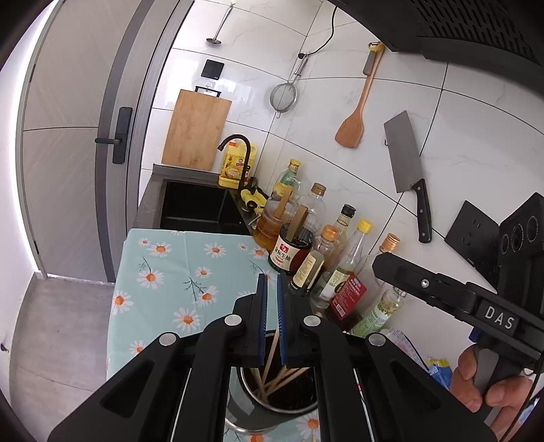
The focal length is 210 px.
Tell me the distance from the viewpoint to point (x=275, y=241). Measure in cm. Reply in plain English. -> The depth at point (x=275, y=241) is 64.3 centimeters.
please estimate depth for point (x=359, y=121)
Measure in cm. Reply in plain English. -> Point (x=359, y=121) is at a depth of 49.2 centimeters.
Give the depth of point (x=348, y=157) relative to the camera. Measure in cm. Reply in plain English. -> The estimated depth of point (x=348, y=157) from the camera is 54.1 centimeters.
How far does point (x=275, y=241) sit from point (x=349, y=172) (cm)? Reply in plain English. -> The distance separating point (x=349, y=172) and point (x=275, y=241) is roughly 29.9 centimeters.
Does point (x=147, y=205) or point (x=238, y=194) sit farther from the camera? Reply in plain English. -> Measured from the camera, the farther of point (x=147, y=205) and point (x=238, y=194) is point (x=238, y=194).
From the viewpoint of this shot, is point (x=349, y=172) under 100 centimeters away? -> Yes.
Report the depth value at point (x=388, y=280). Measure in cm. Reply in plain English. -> The depth at point (x=388, y=280) is 12.1 centimeters.
